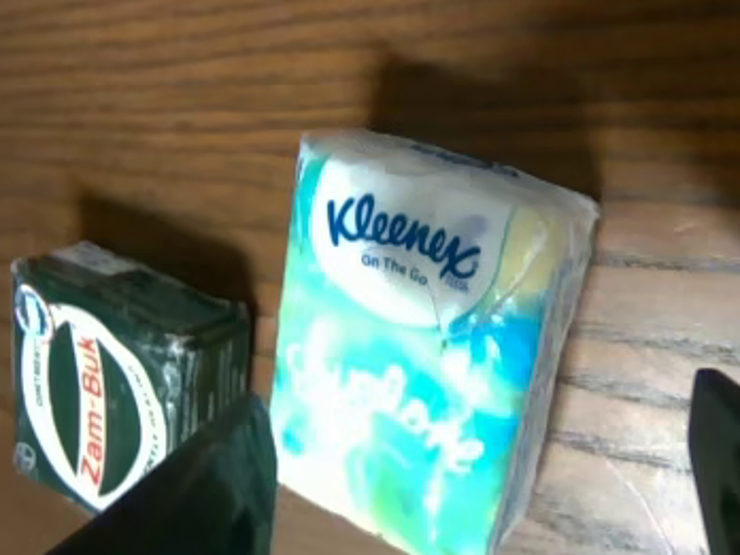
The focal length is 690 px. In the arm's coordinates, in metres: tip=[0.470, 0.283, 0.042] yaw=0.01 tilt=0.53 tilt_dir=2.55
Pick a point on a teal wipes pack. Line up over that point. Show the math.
Teal wipes pack: pixel (439, 249)
Going straight down, the gripper lands at: (521, 386)
Error right in the image ≈ -0.013 m
Error up in the image ≈ 0.023 m
Image right, in the arm's axes = (cos(yaw), sin(yaw)) = (cos(0.01), sin(0.01)) = (1.000, 0.010)
Image up, in the arm's axes = (-sin(yaw), cos(yaw)) = (-0.010, 1.000)
Move = error right * image right + error up * image up = -0.013 * (1.000, 0.010) + 0.023 * (-0.010, 1.000) = (-0.013, 0.023) m
New position = tip + move = (0.470, 0.283) + (-0.013, 0.023) = (0.457, 0.306) m
Distance to move = sqrt((-0.013)^2 + 0.023^2) = 0.026 m
Lined up to begin with (within 0.02 m)? 0.026 >= 0.02, so no
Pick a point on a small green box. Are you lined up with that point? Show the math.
Small green box: pixel (132, 347)
Going straight down, the gripper lands at: (521, 386)
Error right in the image ≈ -0.096 m
Error up in the image ≈ -0.009 m (as if seen from straight overhead; perspective puts the point's pixel above the landing spot)
Image right, in the arm's axes = (cos(yaw), sin(yaw)) = (cos(0.01), sin(0.01)) = (1.000, 0.010)
Image up, in the arm's axes = (-sin(yaw), cos(yaw)) = (-0.010, 1.000)
Move = error right * image right + error up * image up = -0.096 * (1.000, 0.010) + (-0.009) * (-0.010, 1.000) = (-0.096, -0.010) m
New position = tip + move = (0.470, 0.283) + (-0.096, -0.010) = (0.374, 0.273) m
Distance to move = sqrt((-0.096)^2 + (-0.010)^2) = 0.097 m
Lined up (within 0.02 m)? 0.097 >= 0.02, so no
